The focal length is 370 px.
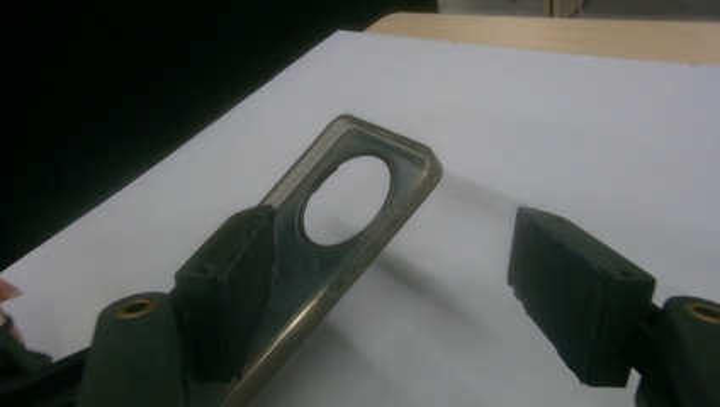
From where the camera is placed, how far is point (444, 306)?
19.8 centimetres

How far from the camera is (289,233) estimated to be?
0.170m

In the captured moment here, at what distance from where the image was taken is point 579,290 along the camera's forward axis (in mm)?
75

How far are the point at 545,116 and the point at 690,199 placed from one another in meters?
0.105

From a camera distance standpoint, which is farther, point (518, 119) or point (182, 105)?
point (182, 105)

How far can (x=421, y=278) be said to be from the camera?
0.214 m

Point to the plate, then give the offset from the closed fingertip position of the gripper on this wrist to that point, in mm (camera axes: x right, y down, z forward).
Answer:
(340,221), offset (-23, 3, 153)

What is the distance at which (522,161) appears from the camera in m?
0.246

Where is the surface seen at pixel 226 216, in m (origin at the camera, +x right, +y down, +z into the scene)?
(-0.112, 0.009, 0.312)

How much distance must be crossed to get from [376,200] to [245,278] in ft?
0.637

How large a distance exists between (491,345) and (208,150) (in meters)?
0.345

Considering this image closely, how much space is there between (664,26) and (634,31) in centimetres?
2.2

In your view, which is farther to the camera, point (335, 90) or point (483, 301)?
point (335, 90)

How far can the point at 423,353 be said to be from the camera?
0.185m

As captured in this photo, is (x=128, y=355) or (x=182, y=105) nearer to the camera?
(x=128, y=355)

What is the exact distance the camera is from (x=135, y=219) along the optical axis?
0.353 meters

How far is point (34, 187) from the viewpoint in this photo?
1.838 ft

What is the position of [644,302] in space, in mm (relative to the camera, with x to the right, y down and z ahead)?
(53, 18, 67)
